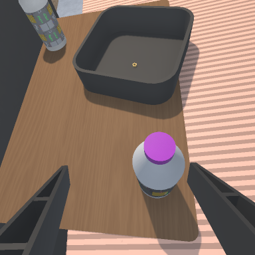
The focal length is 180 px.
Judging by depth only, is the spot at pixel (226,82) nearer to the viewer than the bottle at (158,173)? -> No
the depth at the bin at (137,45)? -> 49.4 centimetres from the camera.
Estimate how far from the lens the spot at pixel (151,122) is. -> The camera is 38.6 centimetres from the spot at pixel (151,122).
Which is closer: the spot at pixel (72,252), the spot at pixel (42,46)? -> The spot at pixel (72,252) sits closer.
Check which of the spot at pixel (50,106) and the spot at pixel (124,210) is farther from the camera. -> It would be the spot at pixel (50,106).
